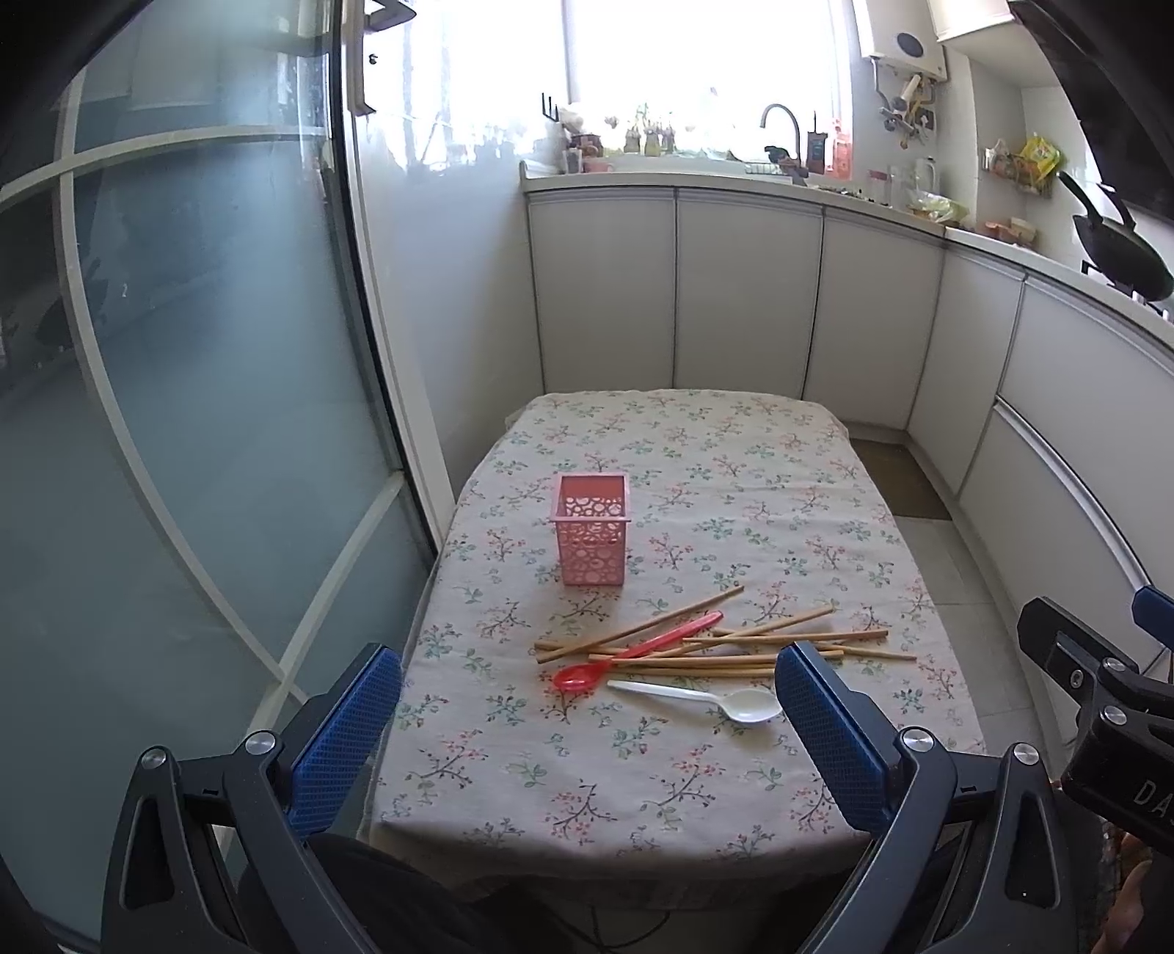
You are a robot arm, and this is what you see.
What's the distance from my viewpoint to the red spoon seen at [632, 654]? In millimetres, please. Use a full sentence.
From where the picture was taken, the red spoon seen at [632, 654] is about 421 mm away.
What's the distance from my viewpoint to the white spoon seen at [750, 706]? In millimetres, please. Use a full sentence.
The white spoon seen at [750, 706] lies at roughly 370 mm from the camera.
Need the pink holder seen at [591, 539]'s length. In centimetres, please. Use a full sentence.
The length of the pink holder seen at [591, 539] is about 12.5 cm.
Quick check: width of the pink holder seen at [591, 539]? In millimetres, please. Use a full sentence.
The width across the pink holder seen at [591, 539] works out to 70 mm.
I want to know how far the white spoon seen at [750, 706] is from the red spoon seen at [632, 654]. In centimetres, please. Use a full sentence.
The distance of the white spoon seen at [750, 706] from the red spoon seen at [632, 654] is about 12.5 cm.
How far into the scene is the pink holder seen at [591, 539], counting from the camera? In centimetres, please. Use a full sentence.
Looking through the camera, the pink holder seen at [591, 539] is about 45.5 cm away.
